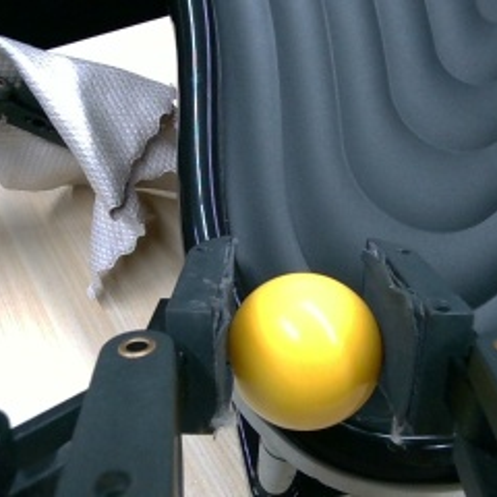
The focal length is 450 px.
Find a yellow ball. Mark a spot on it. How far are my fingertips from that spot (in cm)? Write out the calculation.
Where the fingertips would meet: at (296, 274), depth ≈ 11.2 cm
Yellow ball: at (305, 344), depth ≈ 8.6 cm
Forward = object depth − fingertip depth = 8.6 − 11.2 = -2.6 cm
Right of the fingertips ≈ 0.0 cm
Down from the fingertips ≈ 1.2 cm
Distance = √(forward² + right² + down²) = √((-2.6)² + 0.0² + 1.2²) = 2.9 cm
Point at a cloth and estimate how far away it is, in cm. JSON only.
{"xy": [110, 108], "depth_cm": 20.6}
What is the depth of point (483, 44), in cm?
18.6
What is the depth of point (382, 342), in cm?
9.3
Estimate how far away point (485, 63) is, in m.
0.184
